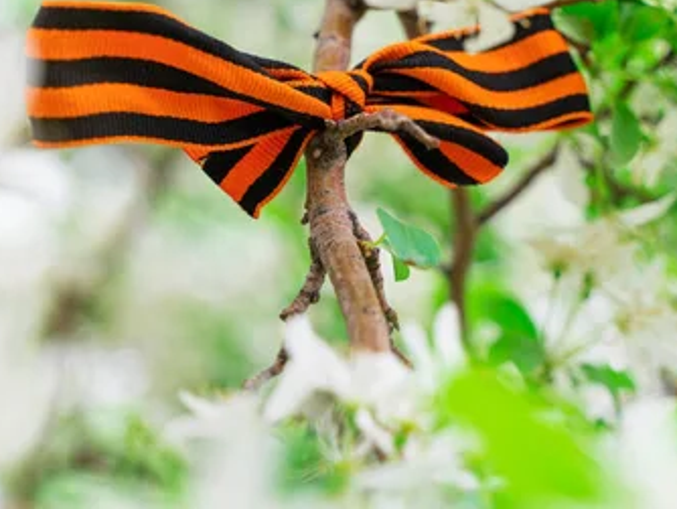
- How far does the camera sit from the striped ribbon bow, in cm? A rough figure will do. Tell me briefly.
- Maybe 27 centimeters.
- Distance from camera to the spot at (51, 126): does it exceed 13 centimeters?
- yes
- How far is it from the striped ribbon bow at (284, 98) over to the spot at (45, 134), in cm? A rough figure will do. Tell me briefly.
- 4 centimeters
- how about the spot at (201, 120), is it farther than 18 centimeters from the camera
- yes
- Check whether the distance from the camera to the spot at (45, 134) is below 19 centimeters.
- no
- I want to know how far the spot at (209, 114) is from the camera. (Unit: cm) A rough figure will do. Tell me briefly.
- 28 centimeters, roughly.
